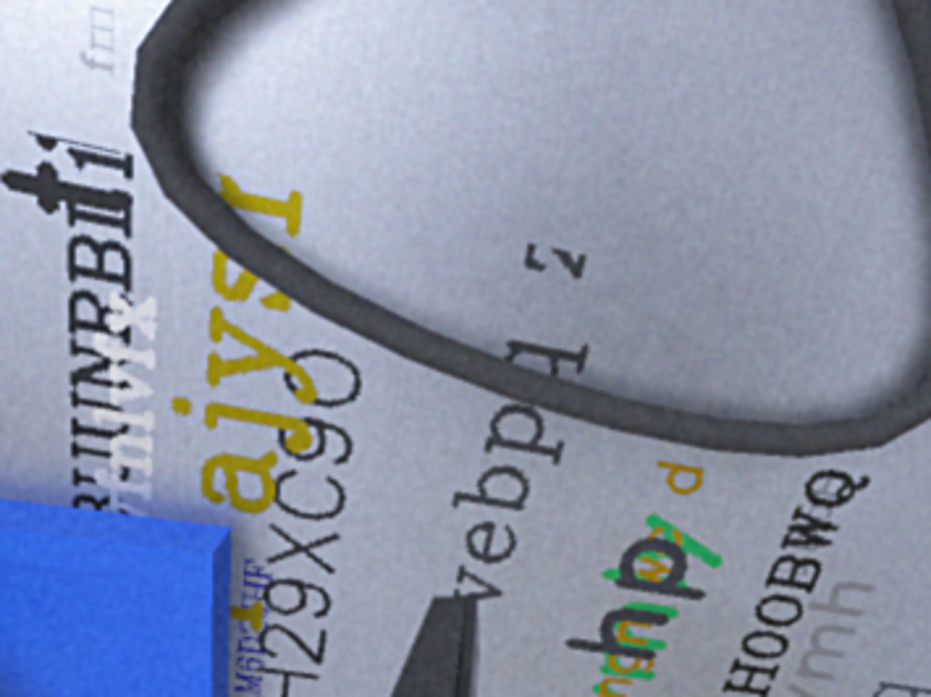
From the fingertips, the distance to point (381,195) comes to 3.7 inches.
From the fingertips, the distance to point (326,564) comes to 3.5 inches.
